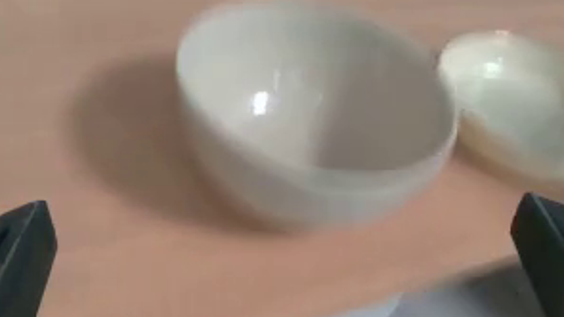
Tell me the width of the bowl seen at (316, 102) in the real world.
131 millimeters
Estimate the distance from the camera to the bowl seen at (316, 102).
357 millimeters
